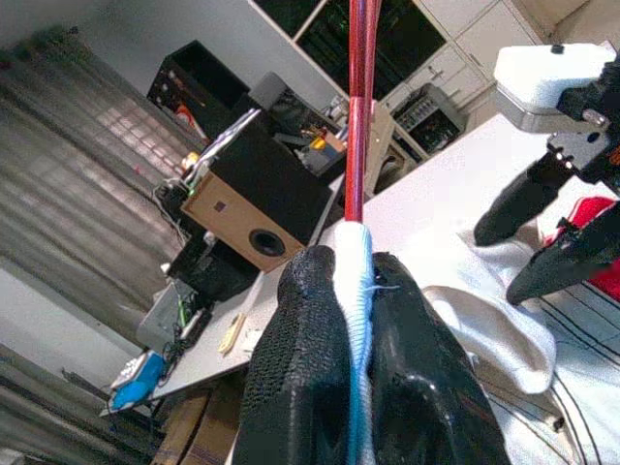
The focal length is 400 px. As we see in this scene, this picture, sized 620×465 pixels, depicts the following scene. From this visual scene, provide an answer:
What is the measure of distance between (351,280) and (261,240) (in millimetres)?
1098

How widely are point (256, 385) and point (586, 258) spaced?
0.212 metres

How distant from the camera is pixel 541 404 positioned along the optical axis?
229mm

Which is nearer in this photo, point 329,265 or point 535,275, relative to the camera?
point 329,265

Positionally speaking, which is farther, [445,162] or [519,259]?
[445,162]

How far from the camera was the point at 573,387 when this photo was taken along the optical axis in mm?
219

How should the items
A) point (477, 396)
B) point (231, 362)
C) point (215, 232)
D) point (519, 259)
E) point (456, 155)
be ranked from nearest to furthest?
point (477, 396)
point (519, 259)
point (456, 155)
point (231, 362)
point (215, 232)

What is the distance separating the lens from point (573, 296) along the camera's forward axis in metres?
0.273

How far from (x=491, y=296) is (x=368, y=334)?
199 mm

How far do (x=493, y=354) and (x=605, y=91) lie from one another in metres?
0.156

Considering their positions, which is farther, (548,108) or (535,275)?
(535,275)

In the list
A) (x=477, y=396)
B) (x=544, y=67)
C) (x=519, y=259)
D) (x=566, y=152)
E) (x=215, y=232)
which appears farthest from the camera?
(x=215, y=232)

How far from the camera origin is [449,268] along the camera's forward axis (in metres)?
0.252

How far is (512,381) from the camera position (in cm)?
23.9

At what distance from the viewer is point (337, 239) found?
0.288 ft

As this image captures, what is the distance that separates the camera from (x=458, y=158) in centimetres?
73.4

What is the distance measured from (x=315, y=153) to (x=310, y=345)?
1359 millimetres

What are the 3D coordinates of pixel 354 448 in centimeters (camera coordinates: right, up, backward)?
(0.7, -3.4, -6.2)

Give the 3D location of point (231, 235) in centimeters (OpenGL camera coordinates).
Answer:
(-24.7, -0.9, -118.7)

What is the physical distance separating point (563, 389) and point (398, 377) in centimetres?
21.8

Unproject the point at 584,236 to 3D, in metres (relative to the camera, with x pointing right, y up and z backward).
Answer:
(0.143, -0.002, -0.204)

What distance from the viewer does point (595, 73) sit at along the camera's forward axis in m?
0.167

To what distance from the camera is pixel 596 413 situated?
205 millimetres
